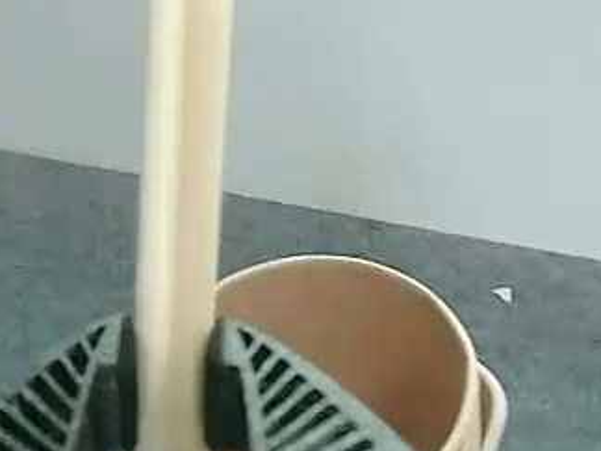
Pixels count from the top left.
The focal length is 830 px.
> Pixel <286, 364> and pixel <253, 145>: how much farther off is the second one, in centimeters?
43.6 cm
> What is the depth value of pixel <184, 372>, in centimeters?
12.1 cm
> does pixel <21, 407> exceed 20 cm in distance from the camera
No
> Depth-wise, pixel <73, 54> or pixel <592, 383>: which comes first?
Pixel <592, 383>
> Q: distance between pixel <540, 88> and pixel <592, 383>, in centimeters?
15.0 cm
